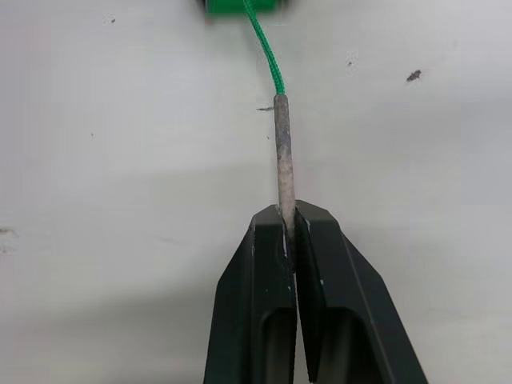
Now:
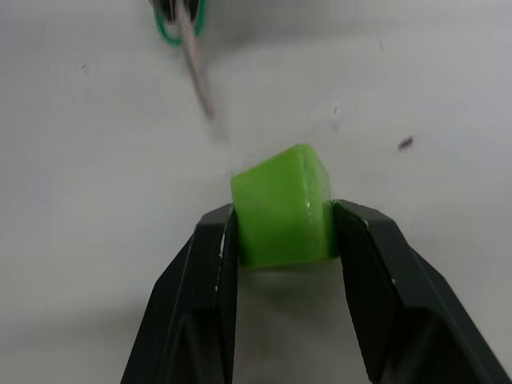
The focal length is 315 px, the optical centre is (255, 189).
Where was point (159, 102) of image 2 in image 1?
[186, 56]
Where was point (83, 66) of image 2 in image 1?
[108, 28]
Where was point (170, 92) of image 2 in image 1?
[195, 47]
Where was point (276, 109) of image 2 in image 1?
[295, 58]
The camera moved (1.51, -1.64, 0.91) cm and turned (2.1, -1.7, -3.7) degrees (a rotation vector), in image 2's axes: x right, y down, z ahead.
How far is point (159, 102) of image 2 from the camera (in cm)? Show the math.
Match in image 1: (186, 56)
Lens distortion: small
Corrected for the turn = (186, 56) rotated by (-2.1, 1.7, 3.7) degrees = (205, 66)
Parallax in x = 205 - 159 = 46 px
Pixels from centre = 205 - 255 = -50 px
Depth = (focal length * move right - pixels from centre * move ahead) / parallax = (315 * 1.51 - (-50) * 0.91) / 46 = (475.65 - (-45.5)) / 46 = 521.15 / 46 = 11.3 cm
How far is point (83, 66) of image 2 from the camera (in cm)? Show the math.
Match in image 1: (108, 28)
Lens distortion: small
Corrected for the turn = (108, 28) rotated by (-2.1, 1.7, 3.7) degrees = (132, 36)
Parallax in x = 132 - 83 = 49 px
Pixels from centre = 132 - 255 = -123 px
Depth = (focal length * move right - pixels from centre * move ahead) / parallax = (315 * 1.51 - (-123) * 0.91) / 49 = (475.65 - (-111.93)) / 49 = 587.58 / 49 = 12.0 cm
